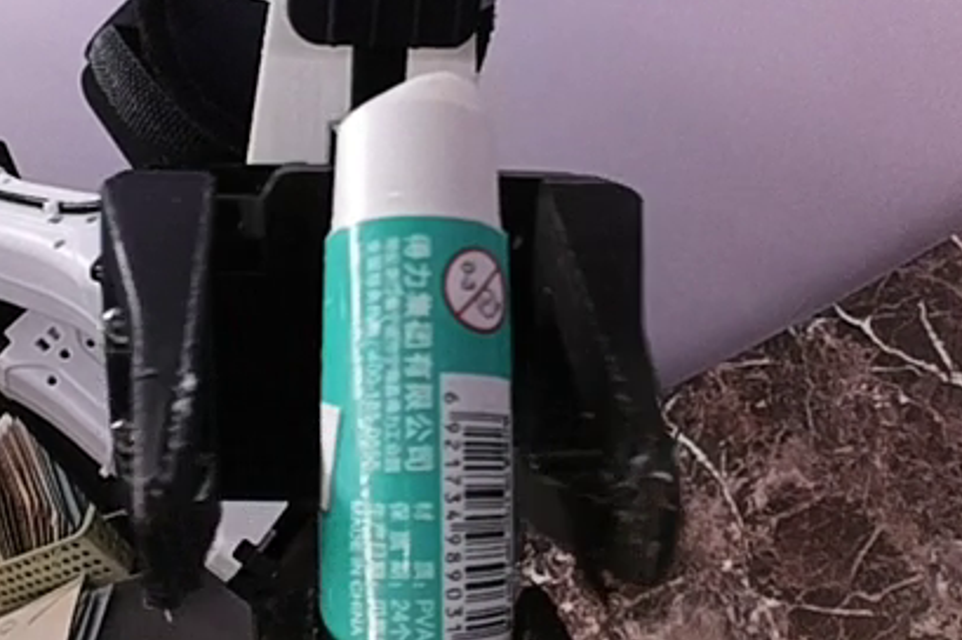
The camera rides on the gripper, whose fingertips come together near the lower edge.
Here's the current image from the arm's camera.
Report the depth value at the glue stick.
(A) 4.9 cm
(B) 8.6 cm
(C) 15.1 cm
Answer: (B) 8.6 cm
In the gripper's camera frame: up or down to point at the glue stick?
(A) down
(B) up
Answer: (B) up
